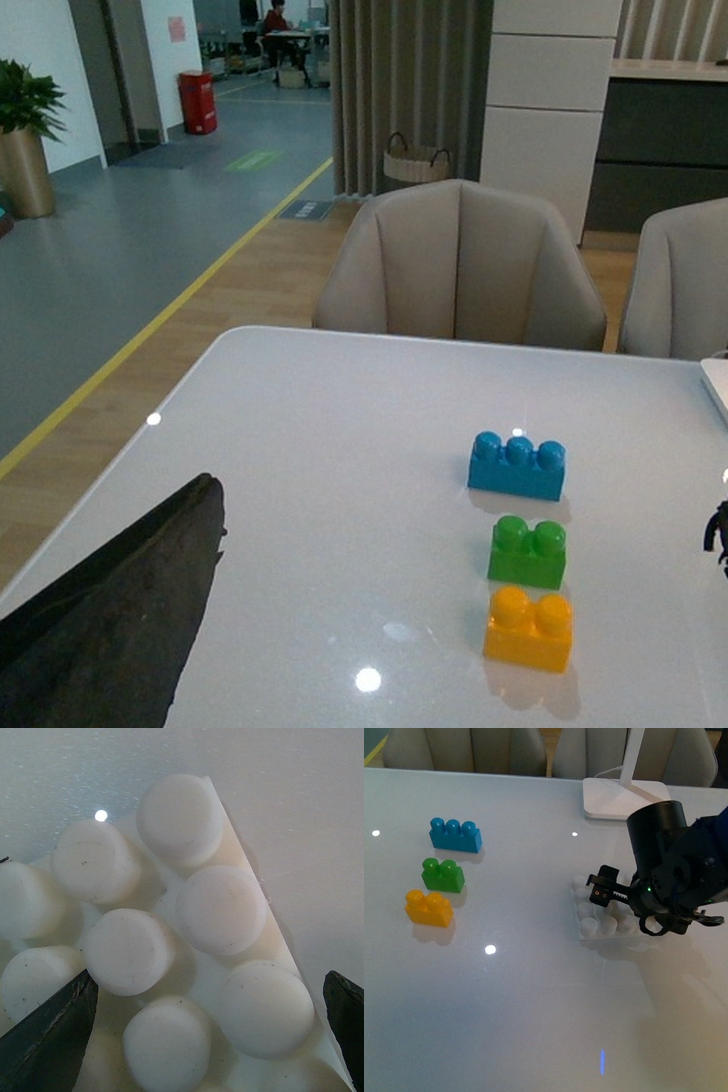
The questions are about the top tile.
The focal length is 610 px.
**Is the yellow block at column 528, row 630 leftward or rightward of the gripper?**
Hmm, right.

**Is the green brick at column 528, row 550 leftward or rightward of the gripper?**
Hmm, right.

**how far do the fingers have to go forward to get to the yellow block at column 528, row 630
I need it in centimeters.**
That'd be 20.8 cm.

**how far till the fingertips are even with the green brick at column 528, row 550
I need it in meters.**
About 0.283 m.

